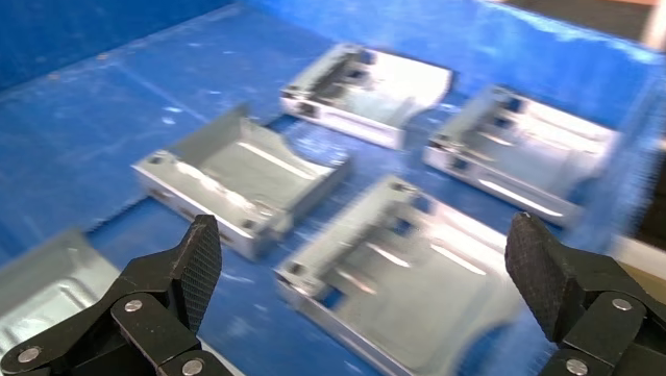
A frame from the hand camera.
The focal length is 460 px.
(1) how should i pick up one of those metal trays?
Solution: grip it by a side wall
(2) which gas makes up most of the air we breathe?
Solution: nitrogen
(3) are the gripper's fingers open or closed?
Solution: open, holding nothing
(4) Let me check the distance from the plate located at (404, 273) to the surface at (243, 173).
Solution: about 5.7in
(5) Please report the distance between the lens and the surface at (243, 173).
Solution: about 13.4in
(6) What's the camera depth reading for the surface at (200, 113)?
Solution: about 15.7in
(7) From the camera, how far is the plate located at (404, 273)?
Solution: about 10.6in
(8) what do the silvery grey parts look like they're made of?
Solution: they look like they're made of thin sheet metal.
